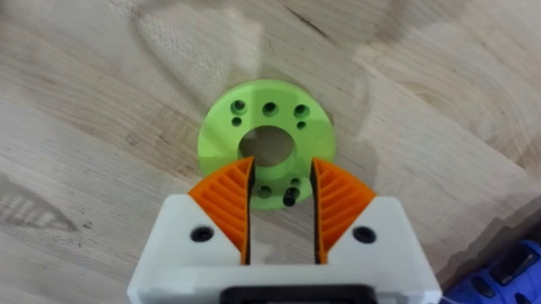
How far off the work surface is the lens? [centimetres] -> 19.2 cm
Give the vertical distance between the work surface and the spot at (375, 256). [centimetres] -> 13.1 cm
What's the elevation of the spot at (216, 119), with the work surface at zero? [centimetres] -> 1.9 cm
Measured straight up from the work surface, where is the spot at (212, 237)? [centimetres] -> 12.1 cm
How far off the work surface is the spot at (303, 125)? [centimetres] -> 1.7 cm
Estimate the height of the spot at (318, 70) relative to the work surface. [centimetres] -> 0.0 cm
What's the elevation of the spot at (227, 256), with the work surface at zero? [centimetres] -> 12.9 cm
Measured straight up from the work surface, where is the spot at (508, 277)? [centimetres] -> 3.2 cm
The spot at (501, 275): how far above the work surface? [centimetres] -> 2.9 cm
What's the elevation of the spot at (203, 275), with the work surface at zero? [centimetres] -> 13.6 cm
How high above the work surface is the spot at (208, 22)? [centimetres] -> 0.0 cm
